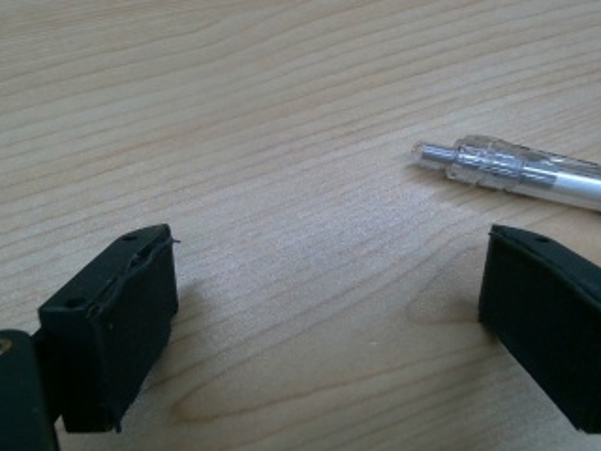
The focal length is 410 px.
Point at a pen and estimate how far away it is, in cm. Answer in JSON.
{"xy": [493, 164], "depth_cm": 11.6}
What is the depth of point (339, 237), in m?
0.113
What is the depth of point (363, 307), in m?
0.104
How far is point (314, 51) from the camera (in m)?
0.150
